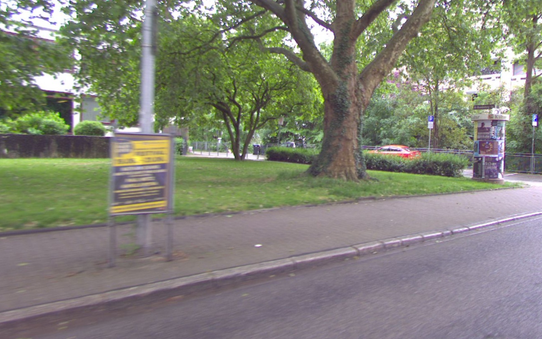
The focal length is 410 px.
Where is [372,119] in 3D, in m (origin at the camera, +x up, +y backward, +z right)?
(4.04, -33.93, 8.56)

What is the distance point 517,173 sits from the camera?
22301 millimetres

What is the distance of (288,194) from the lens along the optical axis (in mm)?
10058

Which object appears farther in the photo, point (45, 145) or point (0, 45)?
point (45, 145)

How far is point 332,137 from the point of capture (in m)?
12.7

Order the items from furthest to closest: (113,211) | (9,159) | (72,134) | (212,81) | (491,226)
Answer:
1. (72,134)
2. (212,81)
3. (9,159)
4. (491,226)
5. (113,211)

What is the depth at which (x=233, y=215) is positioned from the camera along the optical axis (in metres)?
8.17

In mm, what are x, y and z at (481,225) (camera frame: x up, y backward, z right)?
(-1121, -8162, 4340)

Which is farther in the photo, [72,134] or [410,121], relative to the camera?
[410,121]

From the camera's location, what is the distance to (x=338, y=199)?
9.97 metres

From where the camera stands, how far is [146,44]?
17.3 ft

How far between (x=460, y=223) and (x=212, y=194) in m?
5.51

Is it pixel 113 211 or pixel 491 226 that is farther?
pixel 491 226

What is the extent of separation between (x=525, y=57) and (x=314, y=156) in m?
24.6

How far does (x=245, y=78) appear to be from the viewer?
978 inches

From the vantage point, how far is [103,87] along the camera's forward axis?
1635cm

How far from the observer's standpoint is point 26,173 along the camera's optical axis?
13691mm

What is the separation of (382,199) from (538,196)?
5.93 m

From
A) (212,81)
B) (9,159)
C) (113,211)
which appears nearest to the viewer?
(113,211)

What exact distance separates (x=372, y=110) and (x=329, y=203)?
88.4ft

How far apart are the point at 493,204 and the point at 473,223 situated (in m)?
3.04

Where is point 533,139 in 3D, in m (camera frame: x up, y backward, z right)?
(1.77, -24.11, 16.29)

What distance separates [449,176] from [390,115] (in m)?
18.1
